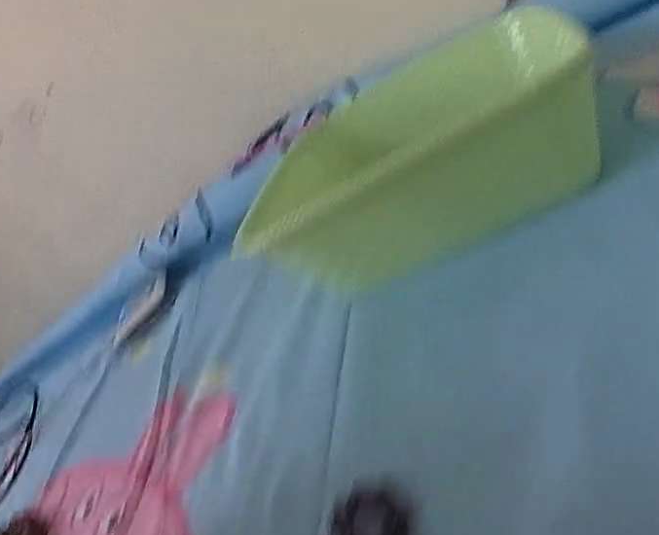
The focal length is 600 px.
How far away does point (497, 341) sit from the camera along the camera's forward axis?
190mm

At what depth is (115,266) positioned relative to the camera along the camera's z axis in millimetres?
560

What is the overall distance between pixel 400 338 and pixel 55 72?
40.9 cm

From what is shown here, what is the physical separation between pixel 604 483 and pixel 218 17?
425mm

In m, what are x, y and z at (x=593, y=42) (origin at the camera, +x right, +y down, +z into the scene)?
(0.168, -0.159, 0.350)

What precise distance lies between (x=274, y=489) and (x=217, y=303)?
20.5 centimetres

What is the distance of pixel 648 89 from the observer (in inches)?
10.32

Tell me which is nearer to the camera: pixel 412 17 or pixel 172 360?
pixel 172 360

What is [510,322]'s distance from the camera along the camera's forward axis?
19.3 centimetres

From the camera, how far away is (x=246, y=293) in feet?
1.222

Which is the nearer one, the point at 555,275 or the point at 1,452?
the point at 555,275

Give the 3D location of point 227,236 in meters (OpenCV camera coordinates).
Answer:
(-0.082, -0.027, 0.482)

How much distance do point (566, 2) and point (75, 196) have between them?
443 mm

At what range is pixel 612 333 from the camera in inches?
6.27

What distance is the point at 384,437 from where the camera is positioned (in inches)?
7.40

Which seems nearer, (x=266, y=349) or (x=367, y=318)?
(x=367, y=318)

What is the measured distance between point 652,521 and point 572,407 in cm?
4.4

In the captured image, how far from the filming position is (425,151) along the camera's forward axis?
21.0 cm

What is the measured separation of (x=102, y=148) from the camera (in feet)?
1.653

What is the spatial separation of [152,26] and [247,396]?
0.328m

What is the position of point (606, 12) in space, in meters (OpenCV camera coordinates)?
(0.180, -0.185, 0.349)

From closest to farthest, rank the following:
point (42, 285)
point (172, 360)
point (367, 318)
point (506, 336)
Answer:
point (506, 336)
point (367, 318)
point (172, 360)
point (42, 285)

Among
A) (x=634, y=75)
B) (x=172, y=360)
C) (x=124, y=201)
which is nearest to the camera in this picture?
(x=634, y=75)
